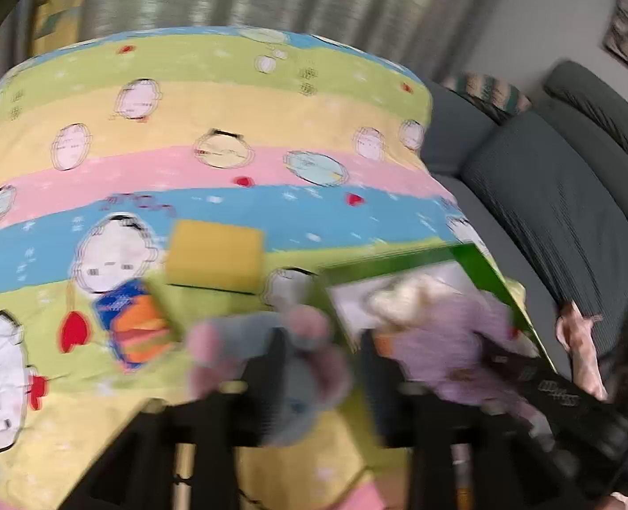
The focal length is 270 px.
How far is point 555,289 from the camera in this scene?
1.529 feet

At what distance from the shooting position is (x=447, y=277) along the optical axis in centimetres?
30.9

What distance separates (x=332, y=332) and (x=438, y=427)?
0.116 meters

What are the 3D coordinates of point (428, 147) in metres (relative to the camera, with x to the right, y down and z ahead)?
(0.290, -0.281, 0.619)

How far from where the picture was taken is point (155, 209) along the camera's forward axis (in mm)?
282

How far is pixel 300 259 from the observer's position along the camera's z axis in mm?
296

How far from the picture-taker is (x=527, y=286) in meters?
0.454

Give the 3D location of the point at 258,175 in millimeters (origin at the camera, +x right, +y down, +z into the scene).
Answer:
(-80, -114, 374)

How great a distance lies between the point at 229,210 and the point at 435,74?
118.9 centimetres

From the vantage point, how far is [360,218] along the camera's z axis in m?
0.369

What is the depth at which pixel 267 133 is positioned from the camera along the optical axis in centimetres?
44.5

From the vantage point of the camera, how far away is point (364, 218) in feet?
1.216

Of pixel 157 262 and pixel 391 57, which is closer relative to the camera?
pixel 157 262

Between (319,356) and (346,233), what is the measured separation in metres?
0.201

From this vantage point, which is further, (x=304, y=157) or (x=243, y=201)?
(x=304, y=157)

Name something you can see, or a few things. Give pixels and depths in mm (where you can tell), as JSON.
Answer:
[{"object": "box", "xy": [481, 262], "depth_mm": 266}, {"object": "blue-and-orange packet", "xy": [133, 324], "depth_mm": 171}, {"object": "grey sofa", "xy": [569, 191]}, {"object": "blue-and-pink plush mouse", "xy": [299, 360], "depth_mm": 168}, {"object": "yellow sponge", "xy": [215, 255], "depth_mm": 234}, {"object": "striped cartoon blanket", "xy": [193, 111], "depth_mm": 374}]

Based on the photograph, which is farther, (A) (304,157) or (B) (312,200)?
(A) (304,157)

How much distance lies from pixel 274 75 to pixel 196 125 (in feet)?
0.532
